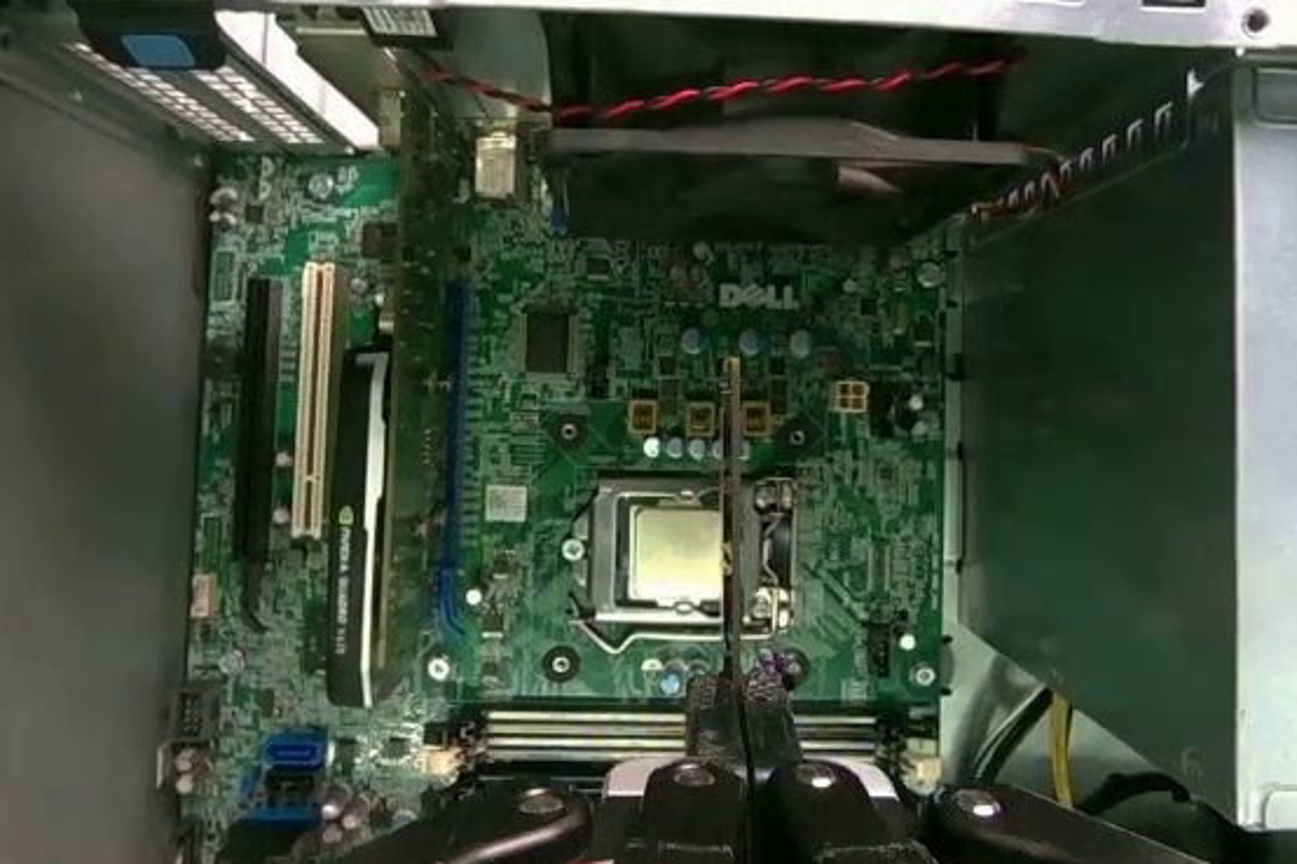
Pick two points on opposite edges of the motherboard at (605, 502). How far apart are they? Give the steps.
Physical size ≈ 24.2 cm
Opposite edges: (201, 498), (940, 507)
Apparent size = √((940 − 201)² + (507 − 498)²) = 739 px
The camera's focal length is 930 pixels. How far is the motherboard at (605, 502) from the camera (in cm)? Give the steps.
Distance = focal length × physical size / apparent size = 930 × 24.2 / 739 = 30.5 cm
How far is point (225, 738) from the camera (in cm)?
29.3
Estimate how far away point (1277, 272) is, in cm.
17.1
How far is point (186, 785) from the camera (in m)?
0.28
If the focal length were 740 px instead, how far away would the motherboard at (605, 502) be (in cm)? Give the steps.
Distance = focal length × physical size / apparent size = 740 × 24.2 / 739 = 24.2 cm
